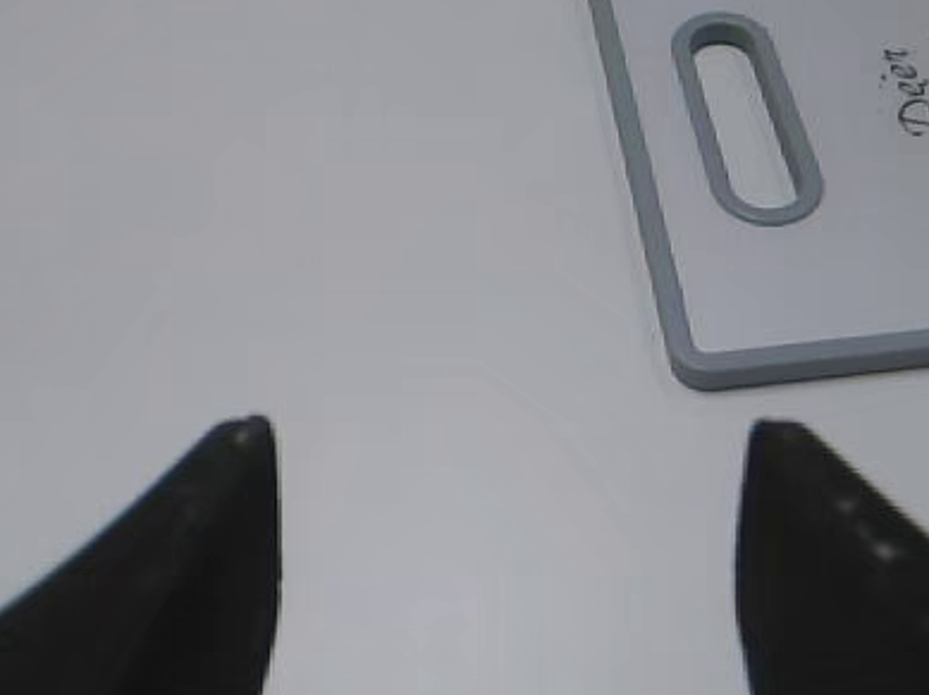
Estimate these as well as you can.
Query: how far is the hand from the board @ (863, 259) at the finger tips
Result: 31.2 cm
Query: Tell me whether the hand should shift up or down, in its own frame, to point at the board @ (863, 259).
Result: down
